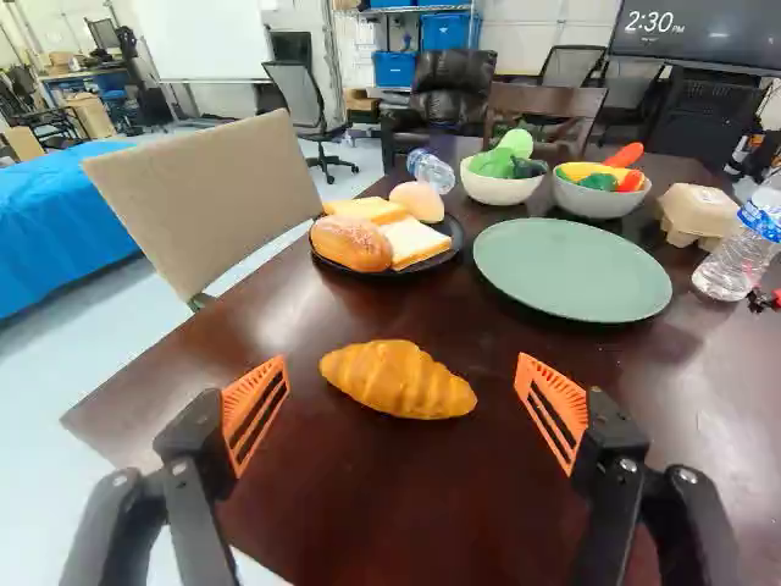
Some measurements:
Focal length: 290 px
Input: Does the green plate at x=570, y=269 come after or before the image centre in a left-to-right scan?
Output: after
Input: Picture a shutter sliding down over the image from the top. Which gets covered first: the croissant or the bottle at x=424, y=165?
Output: the bottle
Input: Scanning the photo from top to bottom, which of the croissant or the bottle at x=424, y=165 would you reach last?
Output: the croissant
